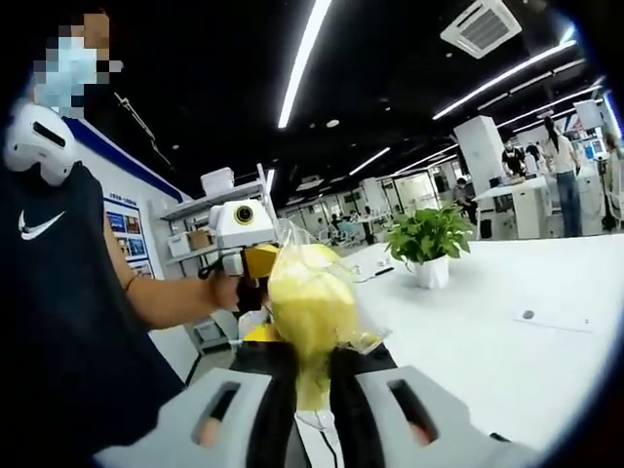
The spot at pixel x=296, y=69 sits one hundred sixty centimetres from the camera.
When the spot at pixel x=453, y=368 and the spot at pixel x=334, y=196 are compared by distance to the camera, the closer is the spot at pixel x=453, y=368.
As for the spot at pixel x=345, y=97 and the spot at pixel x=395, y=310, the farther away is the spot at pixel x=345, y=97.
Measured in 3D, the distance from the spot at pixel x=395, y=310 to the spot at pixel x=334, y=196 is five hundred forty-six centimetres.
